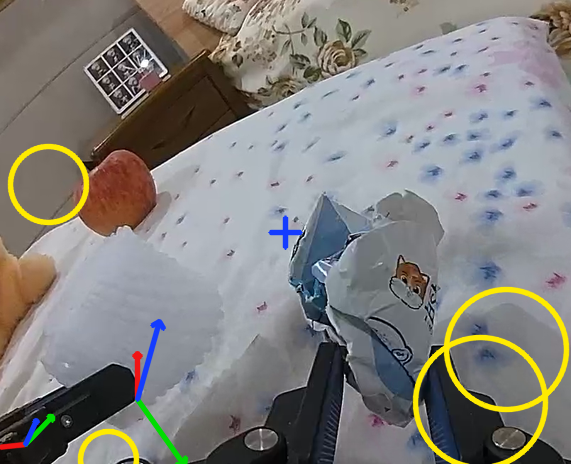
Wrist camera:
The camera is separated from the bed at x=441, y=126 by 239 millimetres.
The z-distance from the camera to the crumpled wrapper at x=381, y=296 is 101 millimetres.
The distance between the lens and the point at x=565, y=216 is 144 millimetres.
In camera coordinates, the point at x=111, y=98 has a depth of 1452 millimetres.
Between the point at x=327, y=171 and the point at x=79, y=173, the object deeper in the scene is the point at x=79, y=173.
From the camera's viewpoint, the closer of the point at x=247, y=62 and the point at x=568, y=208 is the point at x=568, y=208.
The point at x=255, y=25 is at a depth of 1299 millimetres.
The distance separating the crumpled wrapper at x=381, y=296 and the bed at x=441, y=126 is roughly 172 millimetres.
